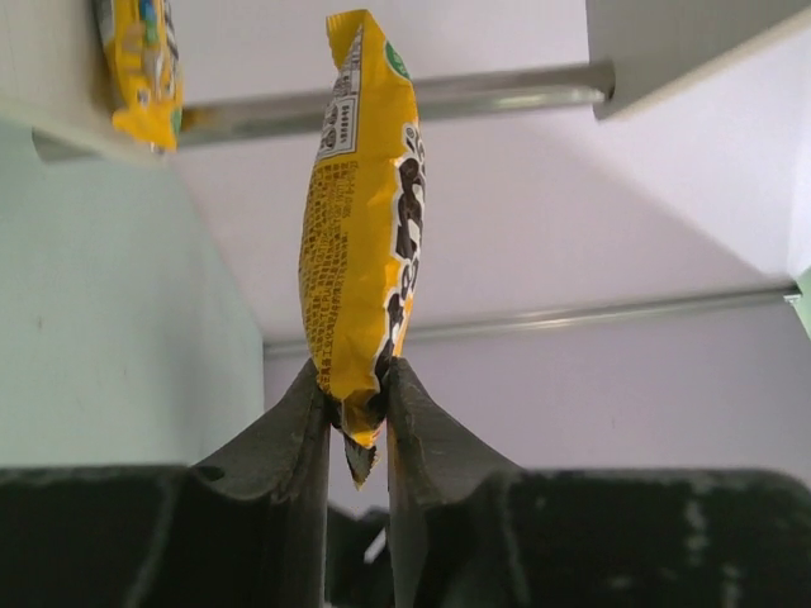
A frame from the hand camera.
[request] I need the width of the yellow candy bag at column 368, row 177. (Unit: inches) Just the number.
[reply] 1.2
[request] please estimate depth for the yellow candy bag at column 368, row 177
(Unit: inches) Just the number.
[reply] 5.3
